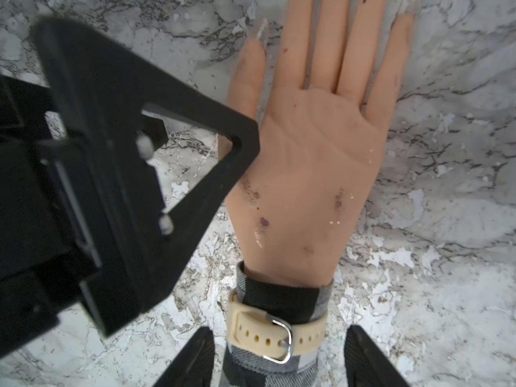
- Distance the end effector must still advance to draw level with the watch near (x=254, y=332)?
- ~0.017 m
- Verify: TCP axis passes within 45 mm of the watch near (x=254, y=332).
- Yes
